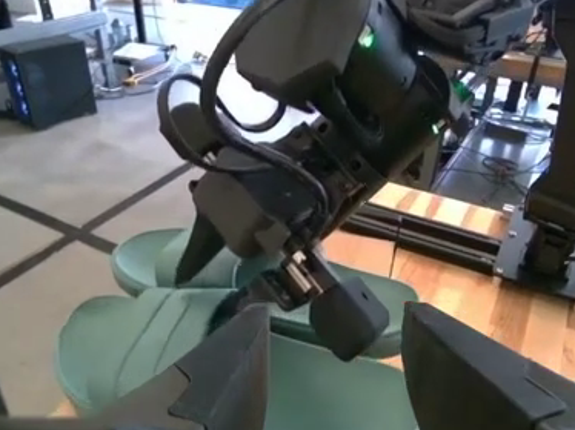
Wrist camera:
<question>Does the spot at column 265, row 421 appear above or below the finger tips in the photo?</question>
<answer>below</answer>
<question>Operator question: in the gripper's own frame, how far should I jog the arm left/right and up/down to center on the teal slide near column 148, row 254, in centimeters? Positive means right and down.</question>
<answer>[-14, 11]</answer>
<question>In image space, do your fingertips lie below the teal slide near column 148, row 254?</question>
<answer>yes</answer>
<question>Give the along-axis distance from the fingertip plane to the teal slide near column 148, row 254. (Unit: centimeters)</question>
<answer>31</answer>
